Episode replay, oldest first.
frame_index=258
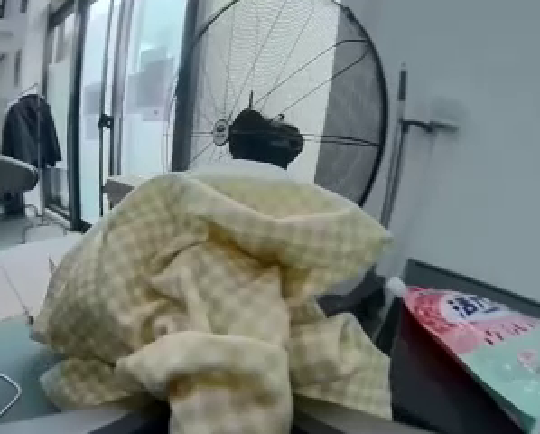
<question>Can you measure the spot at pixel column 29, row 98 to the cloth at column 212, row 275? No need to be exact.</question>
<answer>3.2 m</answer>
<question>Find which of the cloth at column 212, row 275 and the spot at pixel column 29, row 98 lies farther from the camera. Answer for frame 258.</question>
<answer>The spot at pixel column 29, row 98</answer>
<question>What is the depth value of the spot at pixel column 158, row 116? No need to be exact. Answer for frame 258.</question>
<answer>1.8 m</answer>
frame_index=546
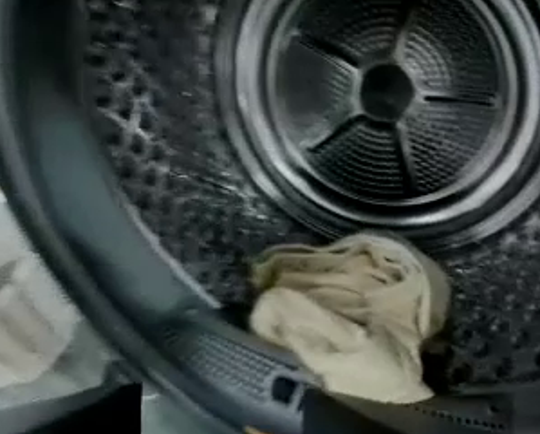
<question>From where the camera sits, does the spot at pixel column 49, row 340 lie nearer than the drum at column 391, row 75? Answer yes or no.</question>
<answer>Yes</answer>
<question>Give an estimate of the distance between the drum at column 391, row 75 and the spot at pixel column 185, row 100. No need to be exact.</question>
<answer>0.3 m</answer>
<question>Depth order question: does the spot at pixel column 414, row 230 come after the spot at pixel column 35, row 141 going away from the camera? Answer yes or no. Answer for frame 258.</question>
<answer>No</answer>
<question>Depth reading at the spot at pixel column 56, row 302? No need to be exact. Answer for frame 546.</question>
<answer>0.3 m</answer>
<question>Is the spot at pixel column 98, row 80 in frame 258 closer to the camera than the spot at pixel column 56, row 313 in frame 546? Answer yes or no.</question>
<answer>No</answer>
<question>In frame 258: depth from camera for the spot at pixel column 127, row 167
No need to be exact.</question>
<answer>2.0 m</answer>
